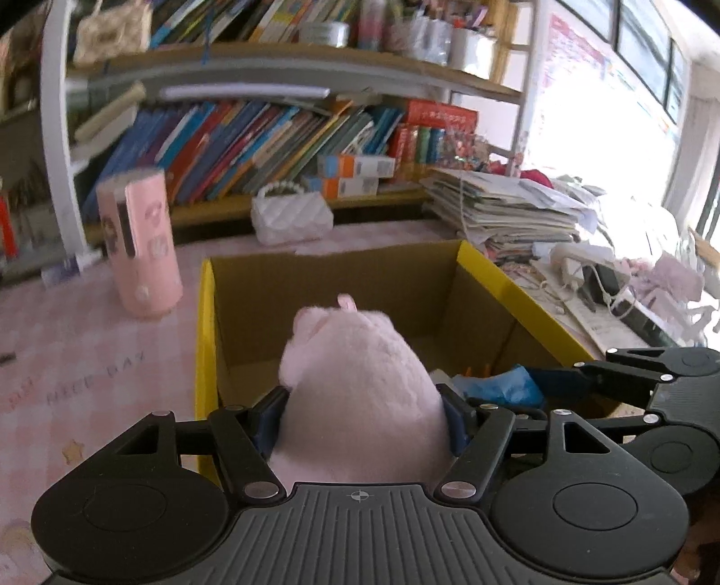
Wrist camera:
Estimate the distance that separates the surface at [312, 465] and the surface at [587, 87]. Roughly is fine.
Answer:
171 cm.
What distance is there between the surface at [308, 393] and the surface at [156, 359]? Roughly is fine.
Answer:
26 cm.
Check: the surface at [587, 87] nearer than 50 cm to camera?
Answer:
No.
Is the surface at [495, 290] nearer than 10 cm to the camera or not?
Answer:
No.
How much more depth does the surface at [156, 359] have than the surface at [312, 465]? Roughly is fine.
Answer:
19 cm.
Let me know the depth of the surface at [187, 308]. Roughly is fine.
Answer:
36 cm.
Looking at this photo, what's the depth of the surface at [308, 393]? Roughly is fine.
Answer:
11 cm.
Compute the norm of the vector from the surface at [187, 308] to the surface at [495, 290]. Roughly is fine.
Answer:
33 cm.
